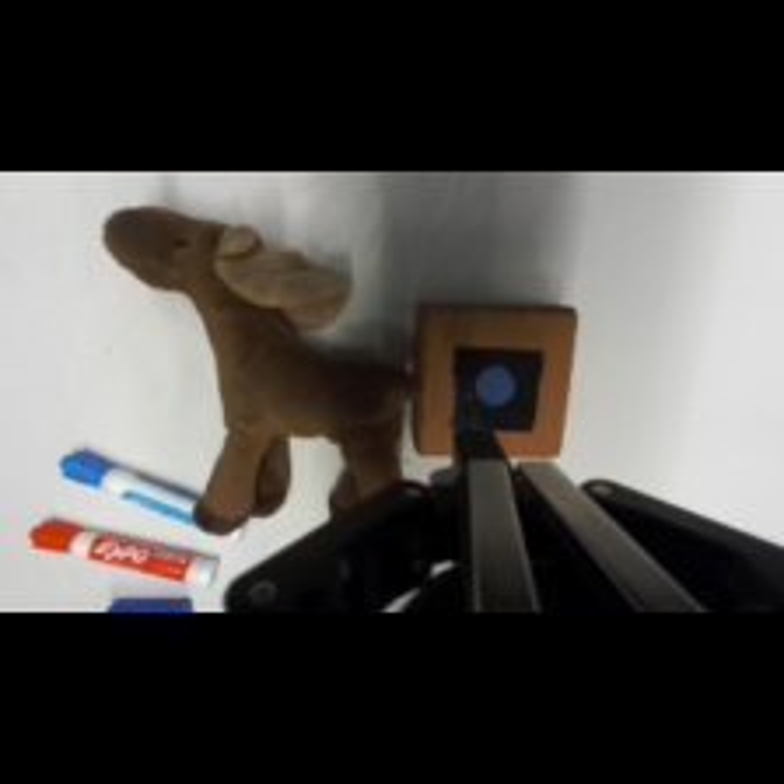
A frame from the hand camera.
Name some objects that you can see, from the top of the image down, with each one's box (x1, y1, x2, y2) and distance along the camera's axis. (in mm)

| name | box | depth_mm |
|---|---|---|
| brown moose plush toy | [105, 210, 416, 536] | 223 |
| brown wooden block | [413, 304, 578, 458] | 231 |
| dark blue object | [476, 368, 518, 406] | 238 |
| blue marker | [60, 452, 200, 528] | 273 |
| dark blue object | [60, 452, 116, 486] | 273 |
| red marker | [32, 522, 217, 588] | 288 |

